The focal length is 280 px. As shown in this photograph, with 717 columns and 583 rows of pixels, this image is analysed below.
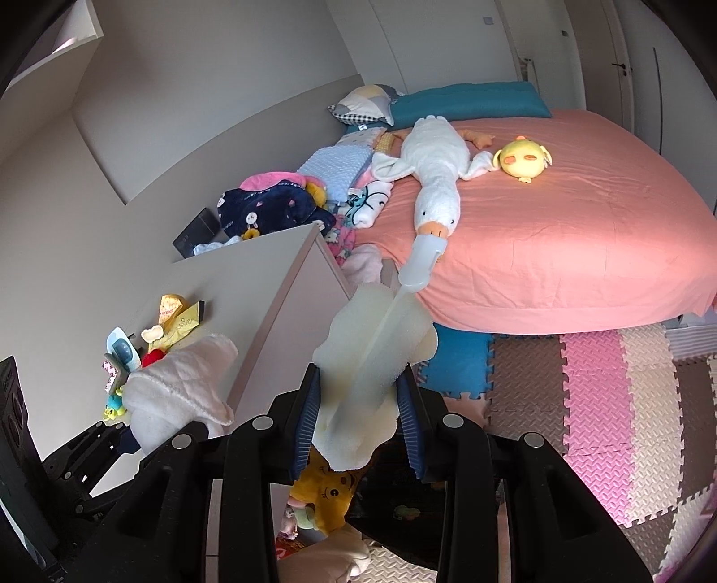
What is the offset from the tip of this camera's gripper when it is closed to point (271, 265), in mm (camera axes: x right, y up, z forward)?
(-126, 88, 254)

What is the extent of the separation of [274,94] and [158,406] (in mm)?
1380

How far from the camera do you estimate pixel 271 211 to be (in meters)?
0.63

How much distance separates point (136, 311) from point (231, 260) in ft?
1.15

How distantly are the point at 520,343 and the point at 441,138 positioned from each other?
819 millimetres

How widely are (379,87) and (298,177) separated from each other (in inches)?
58.24

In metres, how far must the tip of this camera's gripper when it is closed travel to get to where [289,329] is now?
0.25

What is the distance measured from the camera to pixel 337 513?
656 millimetres

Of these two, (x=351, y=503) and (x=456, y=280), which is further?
(x=456, y=280)

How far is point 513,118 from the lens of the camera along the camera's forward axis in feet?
4.00

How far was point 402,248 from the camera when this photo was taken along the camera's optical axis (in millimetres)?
772

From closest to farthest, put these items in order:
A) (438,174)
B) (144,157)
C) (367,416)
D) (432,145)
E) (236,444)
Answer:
(236,444)
(367,416)
(144,157)
(438,174)
(432,145)

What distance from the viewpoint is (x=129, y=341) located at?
1.127ft

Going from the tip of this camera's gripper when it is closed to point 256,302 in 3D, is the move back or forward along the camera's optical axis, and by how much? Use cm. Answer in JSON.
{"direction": "forward", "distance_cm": 21.0}

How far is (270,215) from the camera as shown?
24.98 inches

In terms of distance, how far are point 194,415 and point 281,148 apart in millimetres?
1210

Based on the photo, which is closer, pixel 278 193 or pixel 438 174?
pixel 278 193

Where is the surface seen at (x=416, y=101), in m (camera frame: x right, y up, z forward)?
(0.380, 1.297, 1.414)

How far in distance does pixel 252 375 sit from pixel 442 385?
79.8 cm

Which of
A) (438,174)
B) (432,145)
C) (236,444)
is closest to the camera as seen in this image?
(236,444)

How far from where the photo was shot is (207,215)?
28.65 inches

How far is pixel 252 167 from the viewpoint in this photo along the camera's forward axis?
0.90m

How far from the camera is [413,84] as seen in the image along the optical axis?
6.646ft

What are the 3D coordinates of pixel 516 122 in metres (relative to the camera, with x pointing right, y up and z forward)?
(0.923, 1.047, 1.155)

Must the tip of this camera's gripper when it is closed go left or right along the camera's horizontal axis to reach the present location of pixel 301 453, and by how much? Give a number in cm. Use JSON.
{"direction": "left", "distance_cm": 1.8}

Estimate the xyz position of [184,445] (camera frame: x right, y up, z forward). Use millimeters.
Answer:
(-51, -42, 61)

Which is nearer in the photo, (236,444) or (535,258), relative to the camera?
(236,444)
